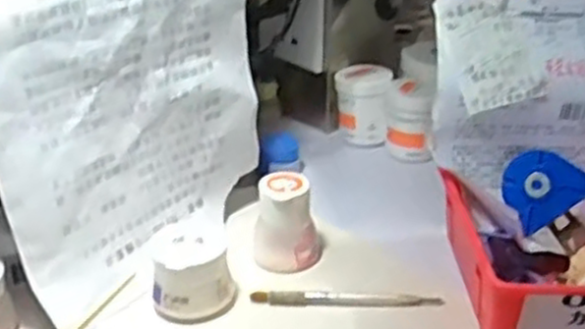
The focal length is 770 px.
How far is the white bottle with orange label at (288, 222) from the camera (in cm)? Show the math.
Edges: (287, 171), (287, 274)
Actual span across the line of sight ≈ 7.6 cm
Apparent span = 274 - 171 = 103 px
Distance from the camera = focal length · actual span / apparent span = 770 · 7.6 / 103 = 56.8 cm
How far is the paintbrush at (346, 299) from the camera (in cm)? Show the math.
Edges: (249, 298), (443, 299)
Actual span across the line of sight ≈ 13.5 cm
Apparent span = √((443 - 249)² + (299 - 298)²) = 194 px
Distance from the camera = focal length · actual span / apparent span = 770 · 13.5 / 194 = 53.6 cm
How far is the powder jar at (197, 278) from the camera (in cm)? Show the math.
Edges: (192, 219), (192, 323)
Actual span across the line of sight ≈ 7.2 cm
Apparent span = 323 - 219 = 104 px
Distance from the camera = focal length · actual span / apparent span = 770 · 7.2 / 104 = 53.3 cm
